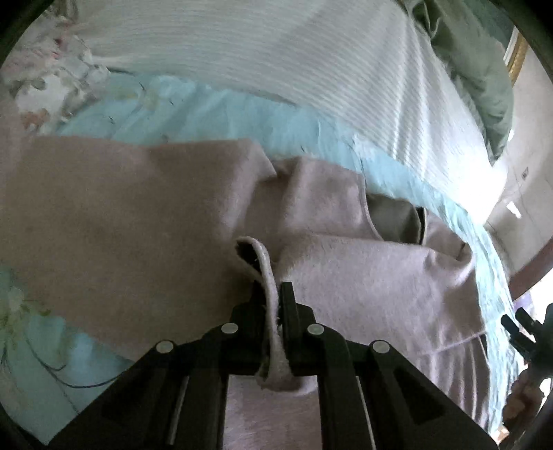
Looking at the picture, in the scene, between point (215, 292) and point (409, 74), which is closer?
point (215, 292)

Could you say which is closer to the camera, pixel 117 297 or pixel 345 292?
pixel 117 297

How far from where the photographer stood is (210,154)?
159 millimetres

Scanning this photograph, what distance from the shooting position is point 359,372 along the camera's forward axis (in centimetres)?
6.3

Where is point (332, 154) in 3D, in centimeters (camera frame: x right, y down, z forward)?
(8.6, -11.0, 28.3)

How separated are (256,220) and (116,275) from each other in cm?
11.7

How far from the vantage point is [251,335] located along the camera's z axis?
7.3 cm

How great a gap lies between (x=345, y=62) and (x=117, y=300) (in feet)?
1.364

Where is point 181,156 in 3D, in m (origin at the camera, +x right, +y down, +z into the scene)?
(-0.076, -0.064, 0.161)

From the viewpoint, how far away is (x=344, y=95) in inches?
11.61

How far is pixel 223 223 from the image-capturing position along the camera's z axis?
14.7cm

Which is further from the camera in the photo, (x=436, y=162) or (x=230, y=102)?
(x=436, y=162)

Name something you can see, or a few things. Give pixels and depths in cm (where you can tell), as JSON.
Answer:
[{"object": "light blue floral bedsheet", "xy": [193, 104], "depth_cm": 22.9}, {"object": "green pillow", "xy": [477, 69]}, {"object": "white striped pillow", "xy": [276, 55], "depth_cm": 24.7}]

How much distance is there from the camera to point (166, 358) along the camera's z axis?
0.058 meters

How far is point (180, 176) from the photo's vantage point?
0.156 meters

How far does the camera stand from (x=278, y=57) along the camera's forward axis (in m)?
0.250

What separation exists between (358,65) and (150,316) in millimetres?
417

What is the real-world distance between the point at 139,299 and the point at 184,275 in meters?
0.036
